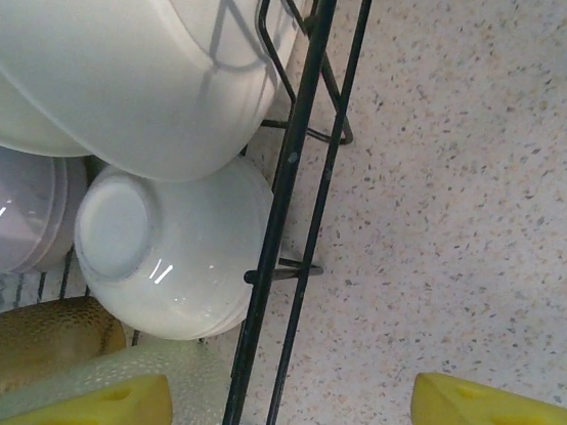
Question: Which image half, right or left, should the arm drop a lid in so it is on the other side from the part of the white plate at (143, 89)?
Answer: right

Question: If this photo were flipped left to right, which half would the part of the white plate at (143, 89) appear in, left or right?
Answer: right

